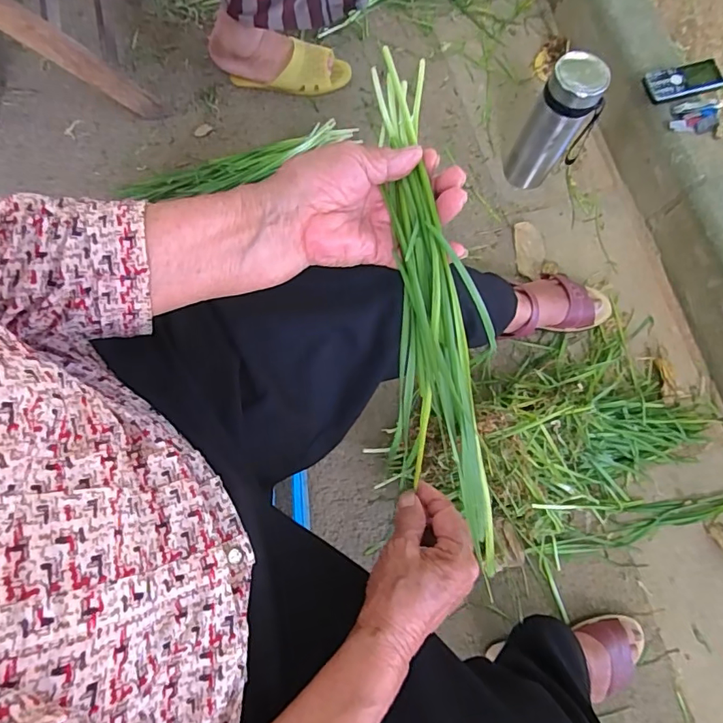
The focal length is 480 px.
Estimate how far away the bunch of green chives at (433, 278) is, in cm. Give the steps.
Edge pixels: (384, 47), (490, 576)
True span ≈ 39.0 cm
Span in pixels = √((490 − 384)² + (576 − 47)²) = 540 px
Distance from the camera = focal length × true span / span in pixels = 480 × 39.0 / 540 = 34.7 cm
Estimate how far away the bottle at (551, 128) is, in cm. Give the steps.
Edge pixels: (594, 55), (526, 189)
True span ≈ 26.1 cm
Span in pixels = √((594 − 526)² + (189 − 55)²) = 150 px
Distance from the camera = focal length × true span / span in pixels = 480 × 26.1 / 150 = 83.5 cm
